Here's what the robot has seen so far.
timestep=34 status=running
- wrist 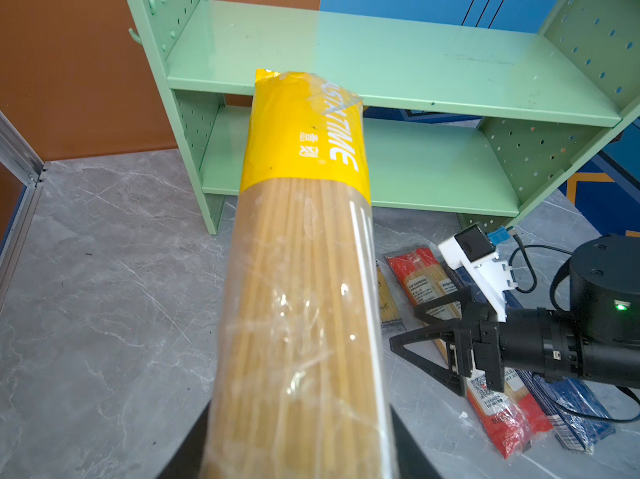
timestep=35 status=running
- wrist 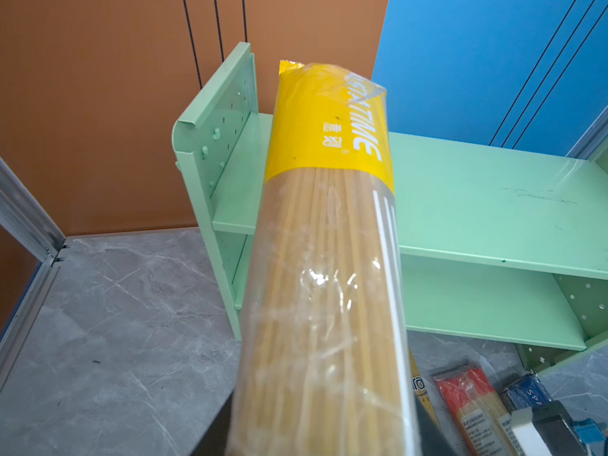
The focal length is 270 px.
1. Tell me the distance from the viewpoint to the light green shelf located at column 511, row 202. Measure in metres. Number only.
0.30
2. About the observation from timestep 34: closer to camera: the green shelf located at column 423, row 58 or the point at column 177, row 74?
point at column 177, row 74
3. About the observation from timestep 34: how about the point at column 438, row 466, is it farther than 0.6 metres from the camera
No.
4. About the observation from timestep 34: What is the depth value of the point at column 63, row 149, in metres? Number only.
0.54
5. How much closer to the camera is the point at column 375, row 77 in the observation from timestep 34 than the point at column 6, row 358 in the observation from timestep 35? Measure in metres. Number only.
0.13
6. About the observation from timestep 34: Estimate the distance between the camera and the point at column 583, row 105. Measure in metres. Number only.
0.32
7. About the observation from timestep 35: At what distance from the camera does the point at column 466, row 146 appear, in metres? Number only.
0.36
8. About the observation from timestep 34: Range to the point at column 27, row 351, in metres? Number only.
0.36
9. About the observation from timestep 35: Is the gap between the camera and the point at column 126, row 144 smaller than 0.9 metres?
Yes.
